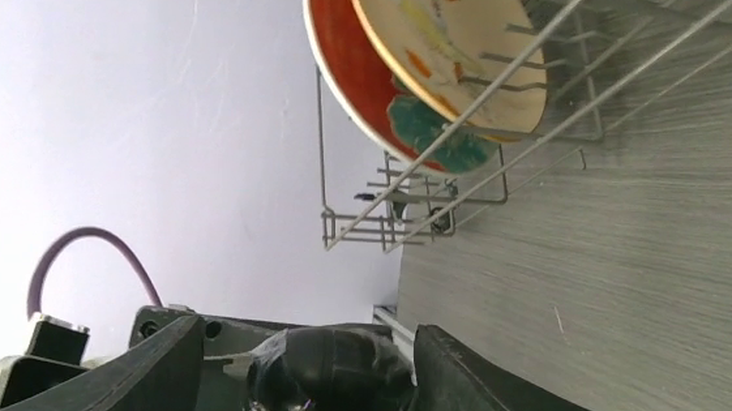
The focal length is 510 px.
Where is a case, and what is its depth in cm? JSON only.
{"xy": [334, 382], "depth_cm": 11.5}
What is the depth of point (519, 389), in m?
0.093
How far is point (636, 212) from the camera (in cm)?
37.1
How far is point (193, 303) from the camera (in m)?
0.747
